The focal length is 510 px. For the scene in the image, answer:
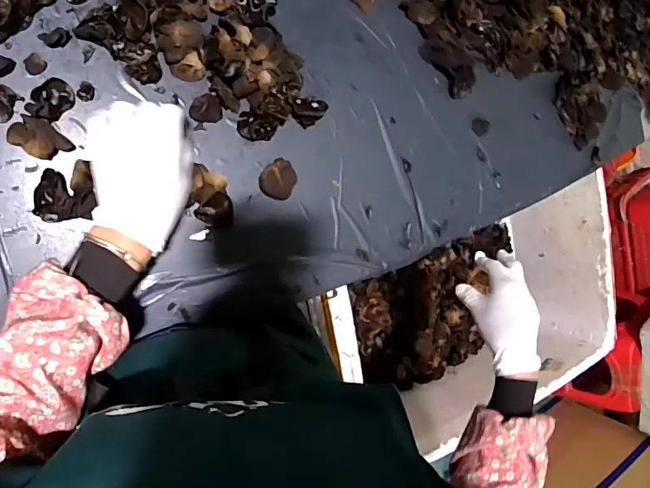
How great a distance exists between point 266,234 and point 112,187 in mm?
173

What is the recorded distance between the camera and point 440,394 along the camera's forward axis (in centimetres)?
97.1

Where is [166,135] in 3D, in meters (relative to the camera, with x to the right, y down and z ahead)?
(-0.130, -0.091, 0.401)

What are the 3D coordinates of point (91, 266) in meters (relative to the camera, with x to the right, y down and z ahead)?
(-0.177, 0.018, 0.357)

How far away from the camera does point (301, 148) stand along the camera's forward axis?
1.710ft

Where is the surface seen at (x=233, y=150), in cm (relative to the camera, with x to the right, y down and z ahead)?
(-9.0, -9.3, 49.6)

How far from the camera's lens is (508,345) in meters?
0.48

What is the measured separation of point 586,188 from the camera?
0.95m

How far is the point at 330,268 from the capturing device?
1.778 feet

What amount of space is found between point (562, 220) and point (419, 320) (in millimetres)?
392

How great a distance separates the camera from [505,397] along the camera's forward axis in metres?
0.48

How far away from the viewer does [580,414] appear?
1574 mm

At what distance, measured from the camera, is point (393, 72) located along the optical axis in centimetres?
55.6

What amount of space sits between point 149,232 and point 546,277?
100.3cm

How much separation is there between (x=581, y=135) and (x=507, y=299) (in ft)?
1.06

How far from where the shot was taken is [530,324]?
51.2cm
